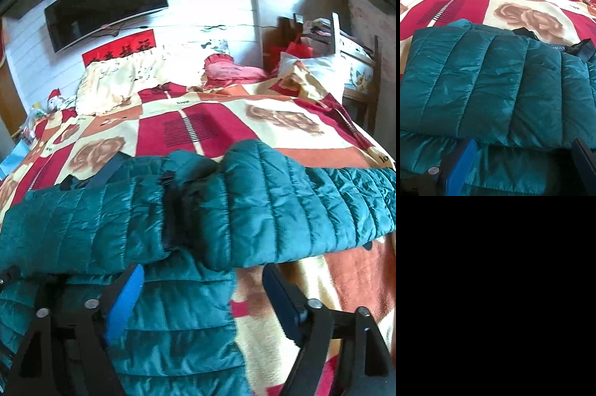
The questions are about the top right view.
**Estimate the distance between the camera and pixel (x=481, y=146). I need it in mm.**
152 millimeters.

**how much deeper in the frame is pixel (x=589, y=43) than pixel (x=483, y=111)
I need it in mm.**
105 millimeters.

**how far apart pixel (x=483, y=111) and the teal puffer jacket near (x=525, y=93)
I need it in mm.**
48 millimeters.

**Which is at a greater distance from the camera, pixel (x=554, y=110) or pixel (x=536, y=70)?**
Pixel (x=536, y=70).

**How far is pixel (x=484, y=95) located from pixel (x=589, y=43)? I need it in mm.**
241 millimeters.

**Depth of the teal puffer jacket near (x=525, y=93) from the viewer? I need it in mm.**
163 millimeters.

**Based on this photo, what's the distance between pixel (x=472, y=74) and pixel (x=481, y=146)? I need it in mm.**
79 millimeters.

